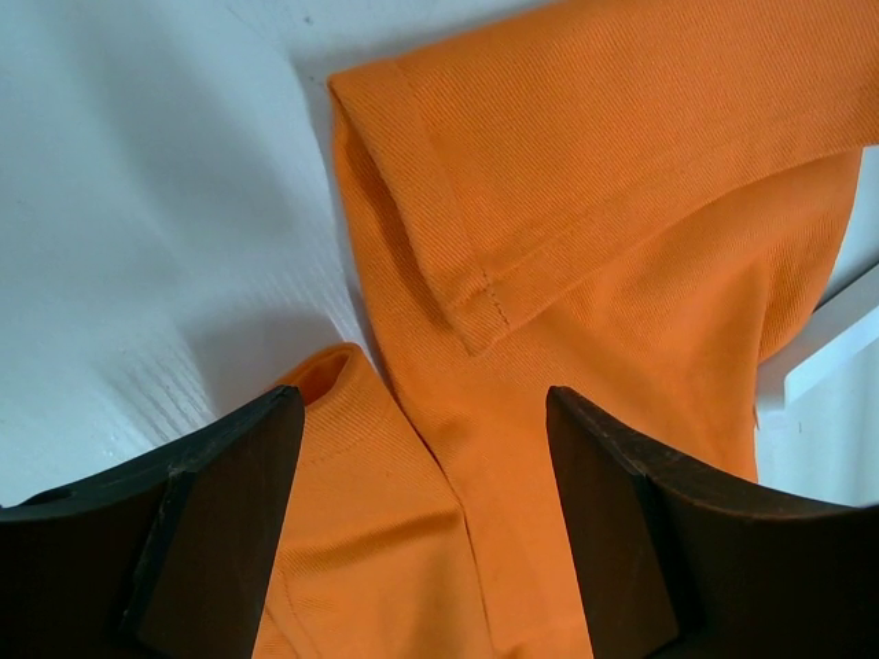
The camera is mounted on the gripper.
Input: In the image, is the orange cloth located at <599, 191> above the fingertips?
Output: Yes.
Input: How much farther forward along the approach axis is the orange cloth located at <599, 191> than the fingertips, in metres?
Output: 0.089 metres along the approach axis.
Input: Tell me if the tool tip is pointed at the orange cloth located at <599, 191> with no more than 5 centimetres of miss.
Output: no
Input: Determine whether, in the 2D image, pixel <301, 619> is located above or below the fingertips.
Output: In the 2D image, pixel <301, 619> is below the fingertips.
